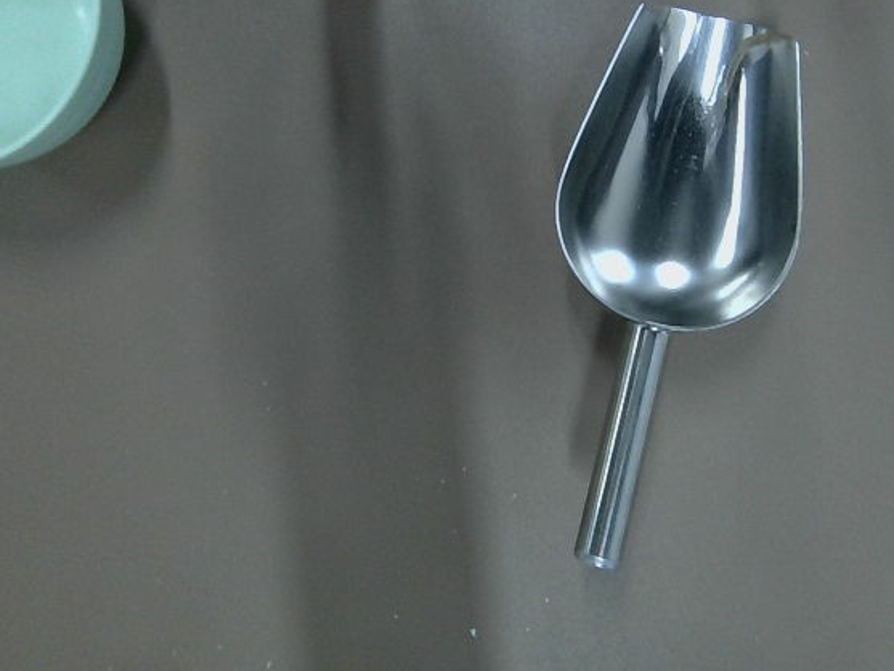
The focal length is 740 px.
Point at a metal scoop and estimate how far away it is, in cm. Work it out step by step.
Location: (679, 196)
Endpoints: (585, 286), (777, 286)
Apparent size = 777 - 585 = 192 px
Real size ≈ 7.5 cm
Depth = focal length * real size / apparent size = 740 * 7.5 / 192 = 28.9 cm
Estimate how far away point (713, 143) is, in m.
0.311
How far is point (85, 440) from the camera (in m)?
0.349
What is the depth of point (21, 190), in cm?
35.2
